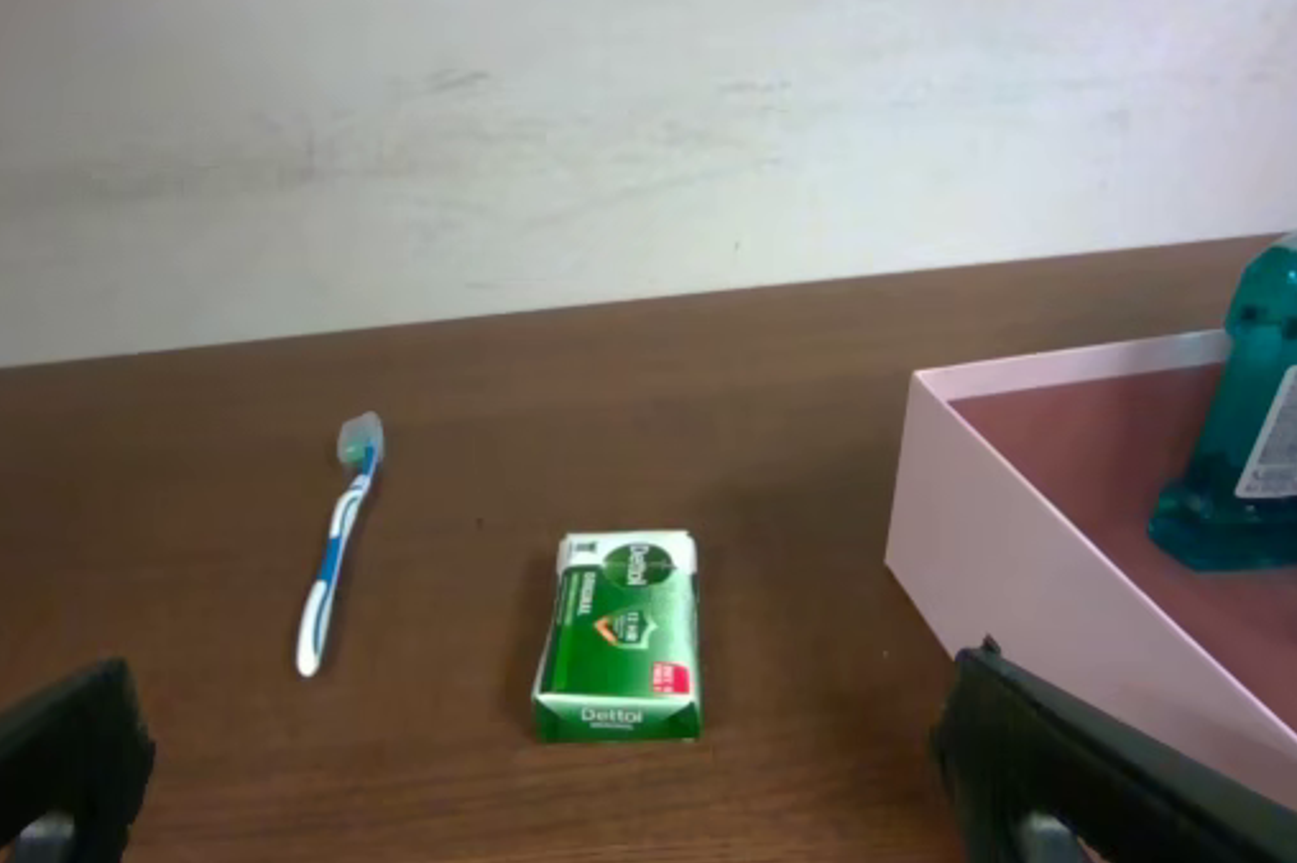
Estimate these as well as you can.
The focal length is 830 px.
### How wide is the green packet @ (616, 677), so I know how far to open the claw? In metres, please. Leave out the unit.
0.052

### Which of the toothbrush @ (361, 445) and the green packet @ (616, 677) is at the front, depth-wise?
green packet

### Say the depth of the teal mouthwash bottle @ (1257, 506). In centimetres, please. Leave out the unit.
30.3

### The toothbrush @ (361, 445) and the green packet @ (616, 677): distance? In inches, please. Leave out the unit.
9.2

